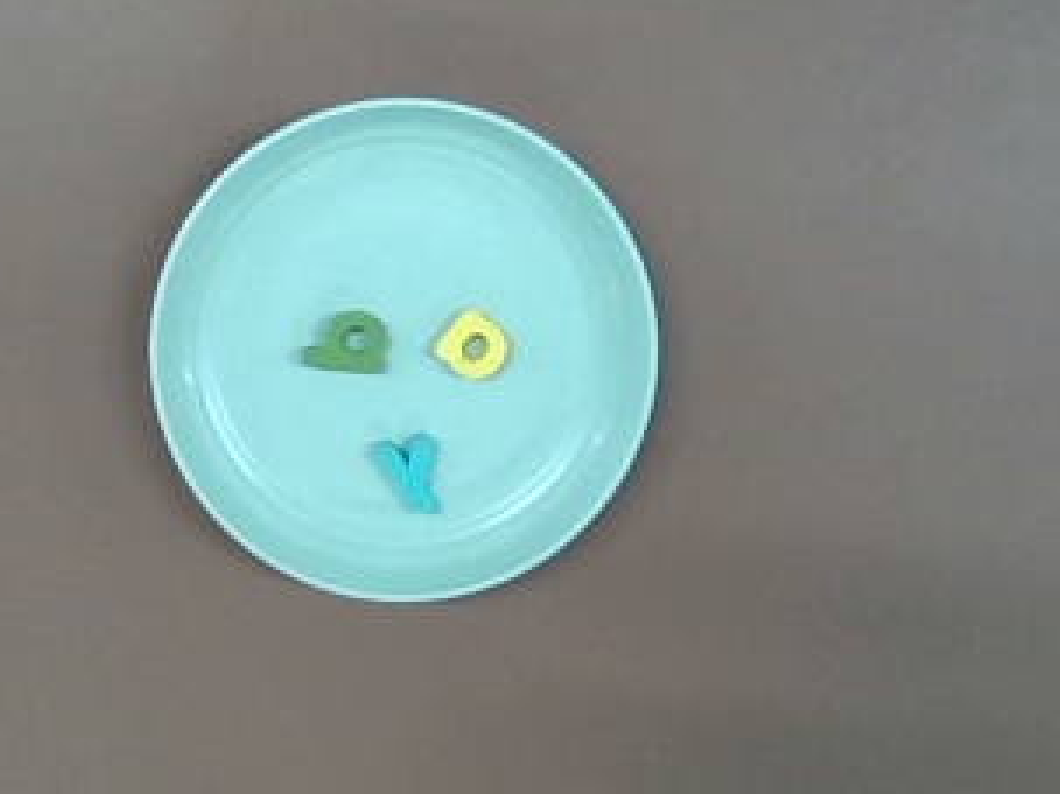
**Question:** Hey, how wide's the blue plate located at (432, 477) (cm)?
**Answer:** Approximately 19.7 cm

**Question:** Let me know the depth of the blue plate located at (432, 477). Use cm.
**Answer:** Approximately 55.5 cm

